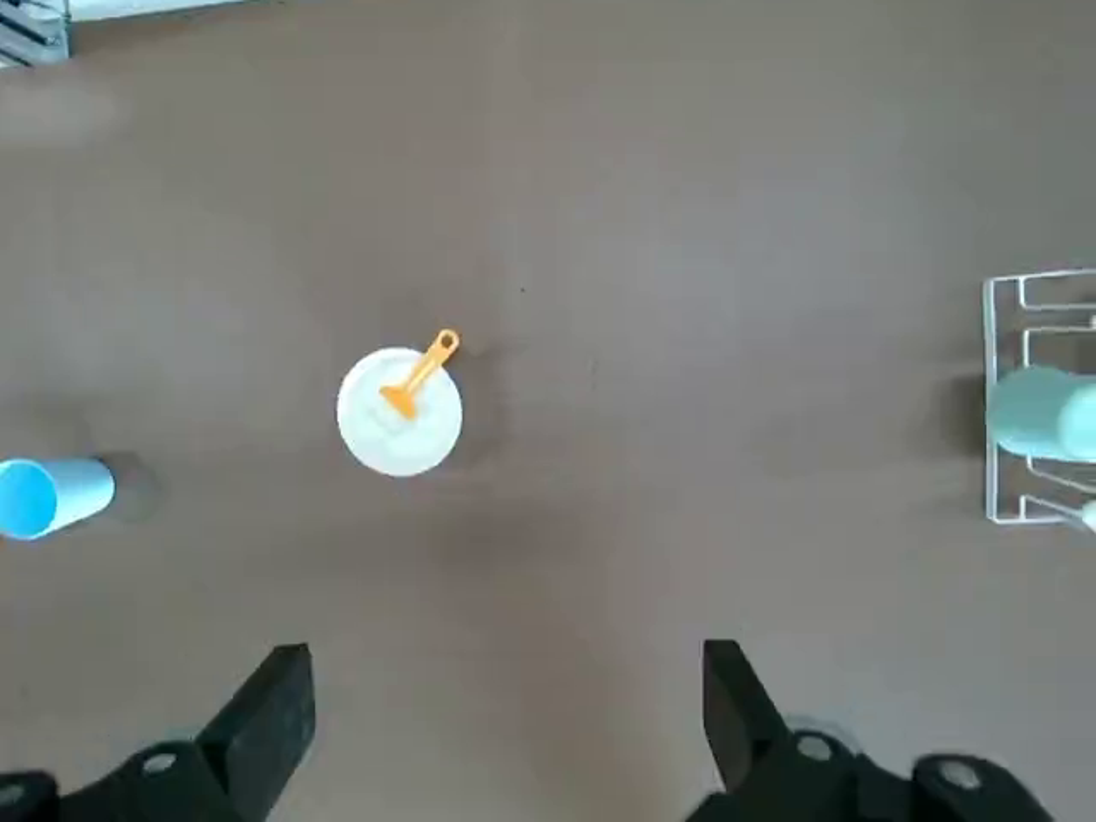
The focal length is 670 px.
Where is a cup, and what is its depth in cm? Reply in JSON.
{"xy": [47, 495], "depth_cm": 64.6}
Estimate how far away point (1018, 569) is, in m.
0.626
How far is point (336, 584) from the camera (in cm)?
69.2
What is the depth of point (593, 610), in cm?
67.0
